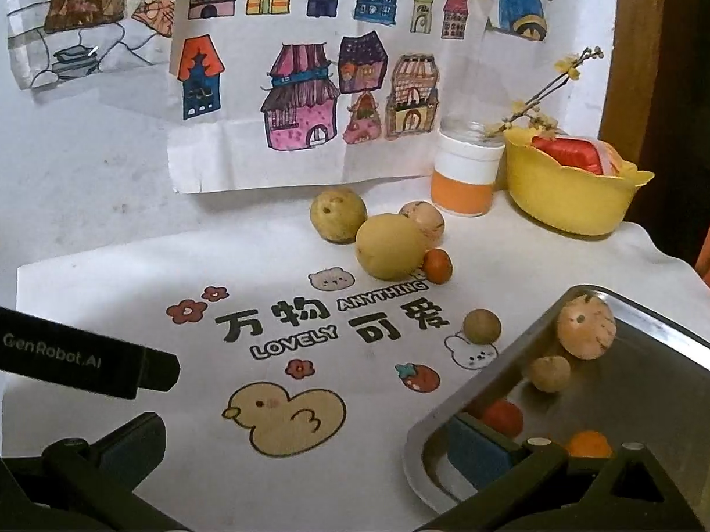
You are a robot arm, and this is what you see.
In reality, the larger of the yellow fruit seen at (482, 327) and the small yellow-green fruit seen at (388, 240) is the small yellow-green fruit.
For the small yellow-green fruit seen at (388, 240) to get to the yellow bowl seen at (569, 198), it must be dragged across the image to the right.
The tray seen at (663, 389) sits, compared with the small yellow-green fruit seen at (388, 240), to the right in the photo.
camera-frame move from the tray seen at (663, 389) to the yellow fruit seen at (482, 327): 16 cm to the left, 5 cm up and 5 cm forward
